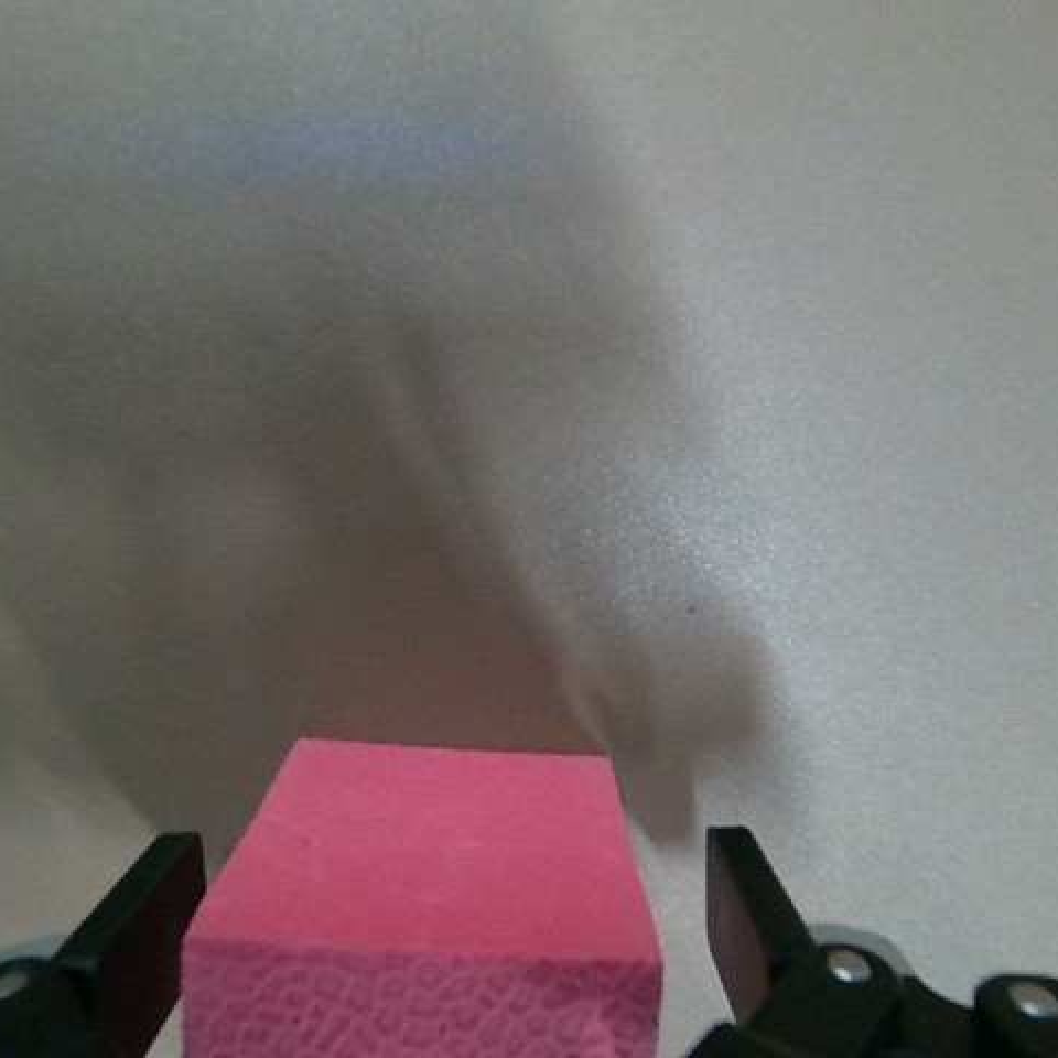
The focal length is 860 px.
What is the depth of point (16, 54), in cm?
13.9
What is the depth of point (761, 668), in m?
0.16
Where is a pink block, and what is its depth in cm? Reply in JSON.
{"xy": [413, 902], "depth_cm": 11.0}
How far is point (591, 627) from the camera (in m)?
0.15
